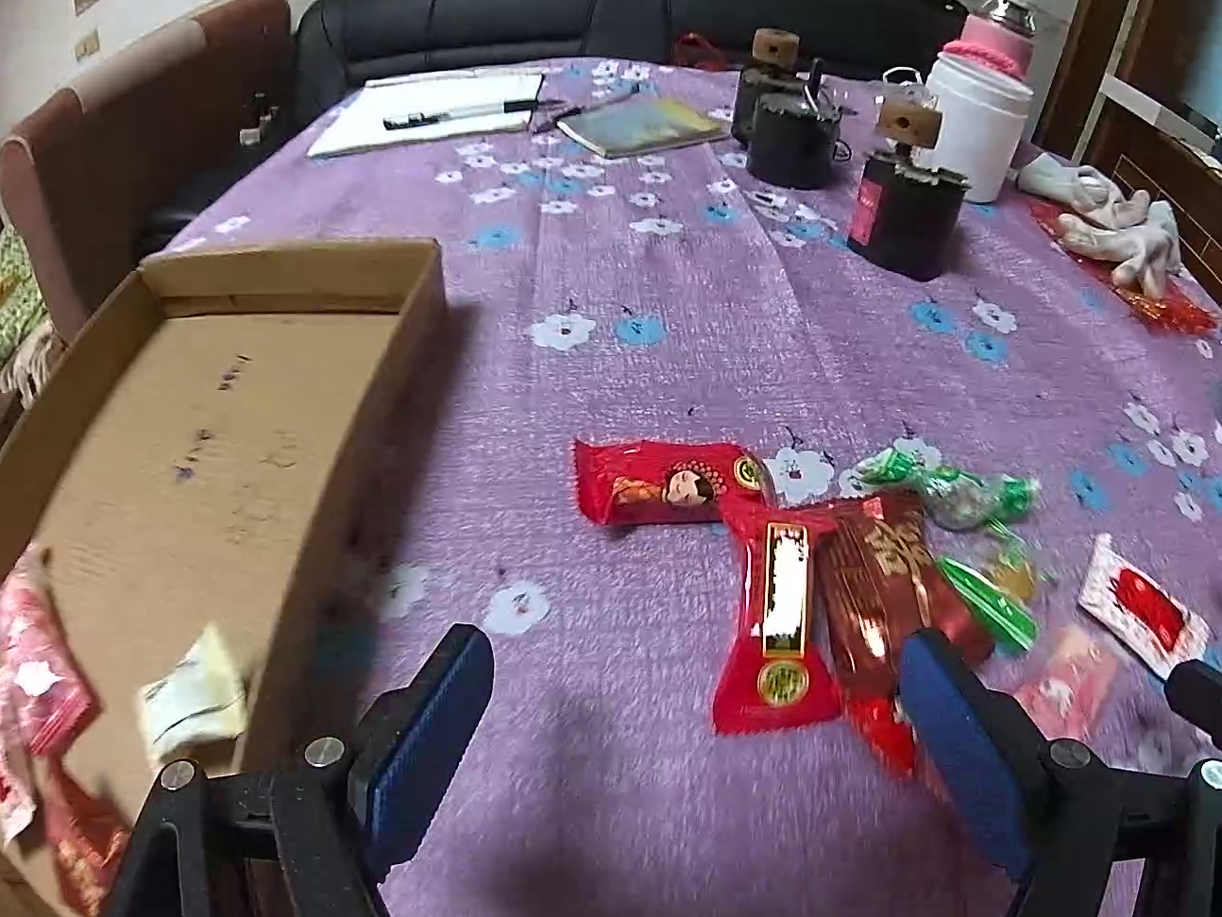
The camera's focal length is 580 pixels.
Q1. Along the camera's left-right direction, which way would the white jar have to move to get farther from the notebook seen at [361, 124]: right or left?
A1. right

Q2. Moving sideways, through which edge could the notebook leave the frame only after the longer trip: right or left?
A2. right

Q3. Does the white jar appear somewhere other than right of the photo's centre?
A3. no

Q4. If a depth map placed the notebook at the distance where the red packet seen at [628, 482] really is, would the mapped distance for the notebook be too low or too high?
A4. too low

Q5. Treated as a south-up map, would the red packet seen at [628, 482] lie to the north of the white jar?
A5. yes

